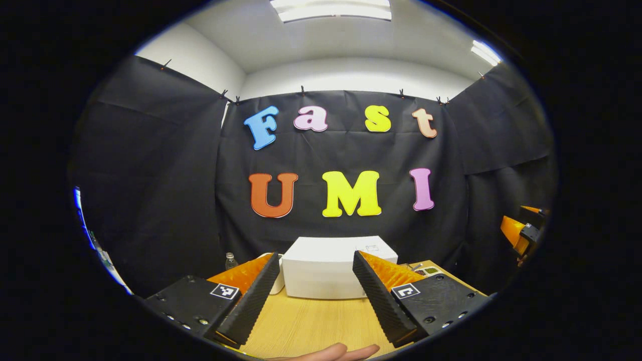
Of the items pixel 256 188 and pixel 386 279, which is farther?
pixel 256 188

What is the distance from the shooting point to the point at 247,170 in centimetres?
91.5

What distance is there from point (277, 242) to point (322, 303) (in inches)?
19.22

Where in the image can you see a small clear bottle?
[230,260]

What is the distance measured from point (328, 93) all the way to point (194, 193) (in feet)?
3.77

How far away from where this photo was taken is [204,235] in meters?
0.71

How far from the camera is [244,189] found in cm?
88.8

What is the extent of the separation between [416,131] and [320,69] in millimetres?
1397

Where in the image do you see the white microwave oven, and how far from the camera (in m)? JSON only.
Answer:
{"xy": [326, 268], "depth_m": 0.454}

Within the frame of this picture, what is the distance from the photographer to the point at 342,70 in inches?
55.14

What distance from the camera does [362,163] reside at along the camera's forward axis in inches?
36.30

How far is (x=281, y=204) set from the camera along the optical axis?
880mm

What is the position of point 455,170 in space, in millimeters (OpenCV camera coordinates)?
(931, -97, 798)

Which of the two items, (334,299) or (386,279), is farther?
(334,299)

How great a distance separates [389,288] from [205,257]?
1.03 m

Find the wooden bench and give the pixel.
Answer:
(310, 321)

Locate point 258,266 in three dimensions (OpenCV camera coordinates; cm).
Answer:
(-5.2, 8.2, 11.3)

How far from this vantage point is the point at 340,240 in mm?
684

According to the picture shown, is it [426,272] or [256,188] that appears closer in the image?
[426,272]

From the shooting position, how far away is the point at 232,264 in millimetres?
457

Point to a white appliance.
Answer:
(278,282)
